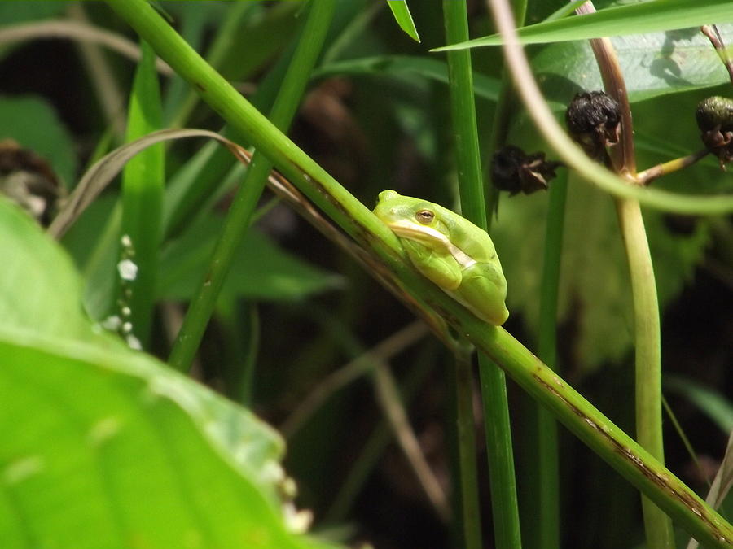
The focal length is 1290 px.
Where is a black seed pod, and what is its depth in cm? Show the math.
Position in the image: (521, 170)
Endpoints: (491, 167), (555, 174)
Size in pixels = sqrt((555 - 491)**2 + (174 - 167)**2) = 64 px
Actual size ~ 1.5 cm
Distance from the camera = focal length * actual size / size in pixels = 1290 * 1.5 / 64 = 30.2 cm
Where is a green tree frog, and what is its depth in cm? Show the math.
Position in the image: (449, 252)
Endpoints: (384, 190), (507, 311)
Size in pixels = sqrt((507 - 384)**2 + (311 - 190)**2) = 173 px
Actual size ~ 4.2 cm
Distance from the camera = focal length * actual size / size in pixels = 1290 * 4.2 / 173 = 31.3 cm
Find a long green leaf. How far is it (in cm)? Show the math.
Position in the image: (144, 196)
Endpoints: (142, 342), (147, 45)
Size in pixels = sqrt((147 - 142)**2 + (342 - 45)**2) = 297 px
Actual size ~ 8.2 cm
Distance from the camera = focal length * actual size / size in pixels = 1290 * 8.2 / 297 = 35.6 cm
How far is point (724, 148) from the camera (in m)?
0.298
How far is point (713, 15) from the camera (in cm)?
26.6
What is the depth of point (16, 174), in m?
0.399
